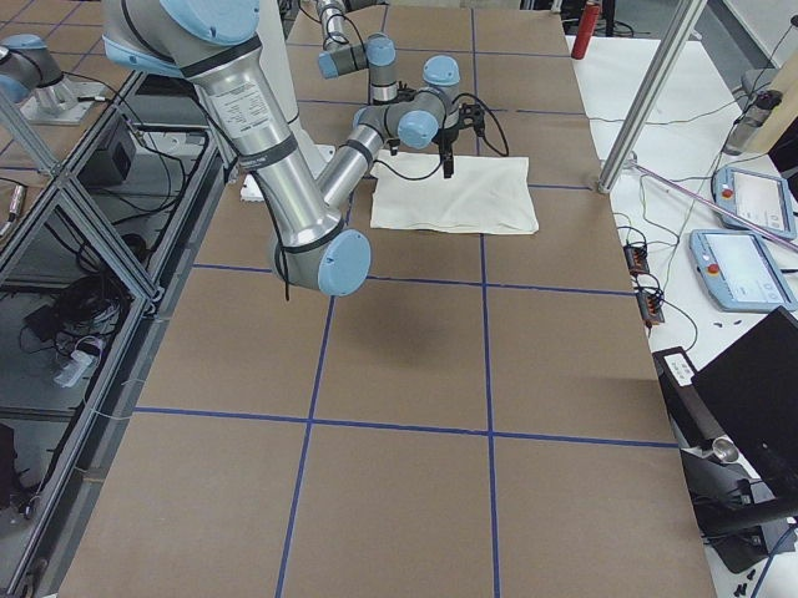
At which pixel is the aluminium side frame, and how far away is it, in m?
(100, 246), 1.778 m
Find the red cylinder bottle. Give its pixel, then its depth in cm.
(590, 18), 196.0 cm
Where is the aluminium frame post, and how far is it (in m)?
(656, 85), 1.134 m
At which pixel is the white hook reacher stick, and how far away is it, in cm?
(634, 161), 165.8 cm
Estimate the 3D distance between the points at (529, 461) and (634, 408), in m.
0.280
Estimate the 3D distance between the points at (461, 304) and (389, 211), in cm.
37.9
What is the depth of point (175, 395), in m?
1.050
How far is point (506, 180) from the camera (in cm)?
143.9
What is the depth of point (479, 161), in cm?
150.2
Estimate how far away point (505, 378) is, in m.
1.082
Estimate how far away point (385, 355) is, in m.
1.113
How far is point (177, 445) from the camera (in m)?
0.988
